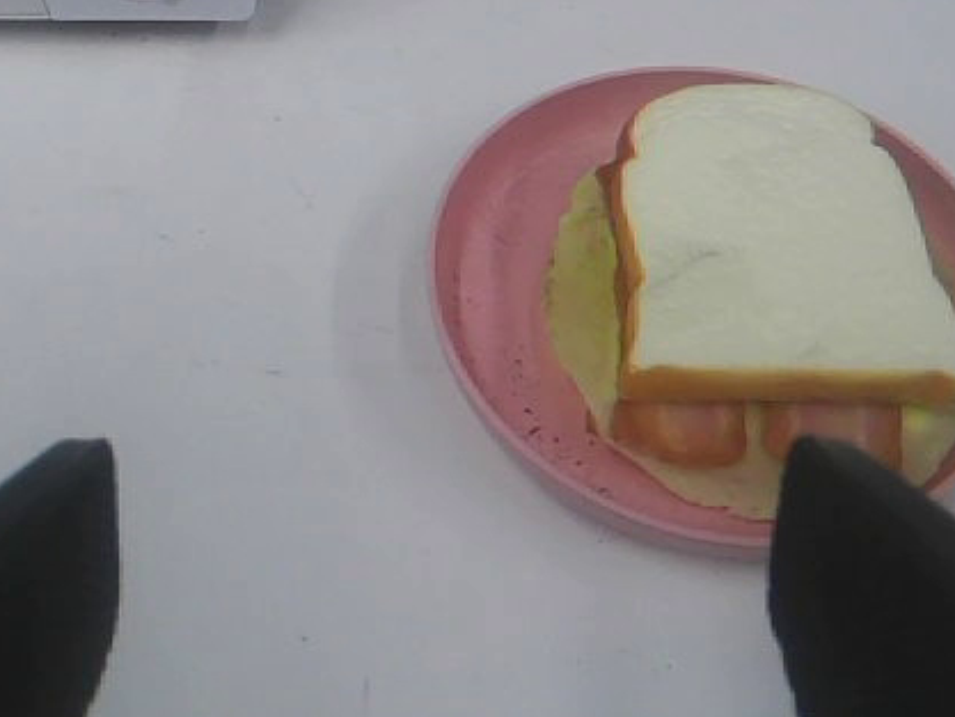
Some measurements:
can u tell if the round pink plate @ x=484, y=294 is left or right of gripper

Right, I think.

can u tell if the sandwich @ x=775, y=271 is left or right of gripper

Right, I think.

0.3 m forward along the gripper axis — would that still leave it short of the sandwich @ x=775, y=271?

no

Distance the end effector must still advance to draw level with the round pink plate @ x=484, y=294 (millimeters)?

292 mm.

